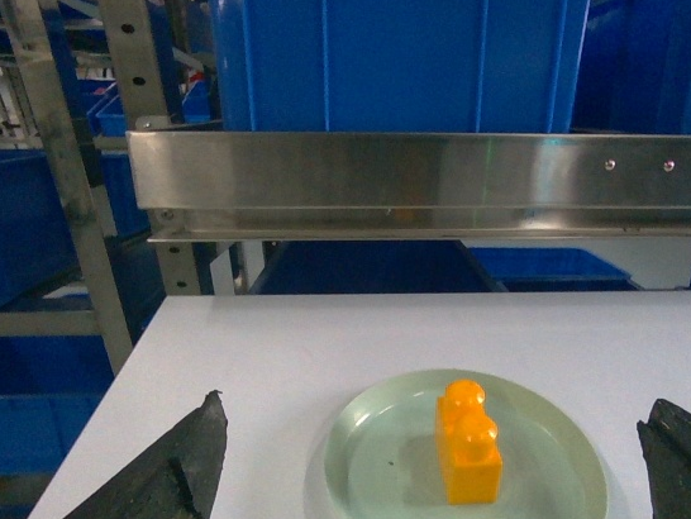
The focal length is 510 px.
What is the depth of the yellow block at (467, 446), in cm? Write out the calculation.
Physical span: about 7.7 cm
Opposite edges: (459, 380), (475, 503)
Apparent span = sqrt((475 - 459)^2 + (503 - 380)^2) = 124 px
Depth = focal length * physical span / apparent span = 510 * 7.7 / 124 = 31.7 cm
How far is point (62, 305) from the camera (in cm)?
66.4
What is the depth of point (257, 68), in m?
0.425
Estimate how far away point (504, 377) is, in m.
0.439
